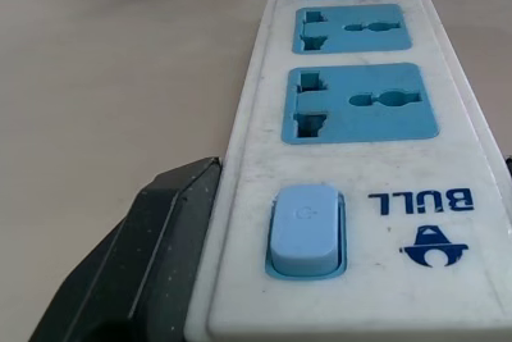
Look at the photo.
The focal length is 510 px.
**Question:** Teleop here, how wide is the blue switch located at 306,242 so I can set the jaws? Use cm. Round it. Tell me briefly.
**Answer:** It measures about 1 centimetre.

